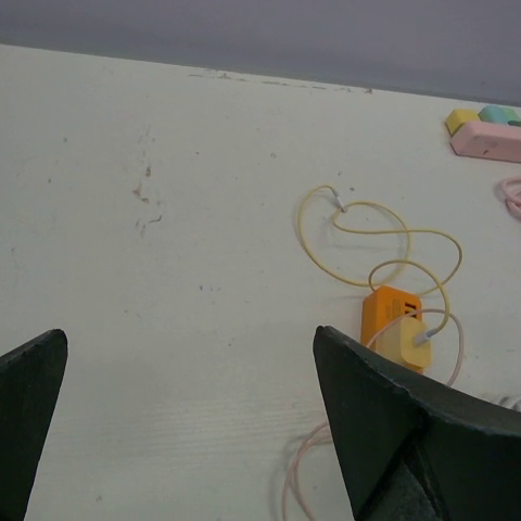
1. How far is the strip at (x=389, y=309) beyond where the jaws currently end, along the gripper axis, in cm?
16.2 cm
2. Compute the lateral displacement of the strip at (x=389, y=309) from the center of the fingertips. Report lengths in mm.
right: 182 mm
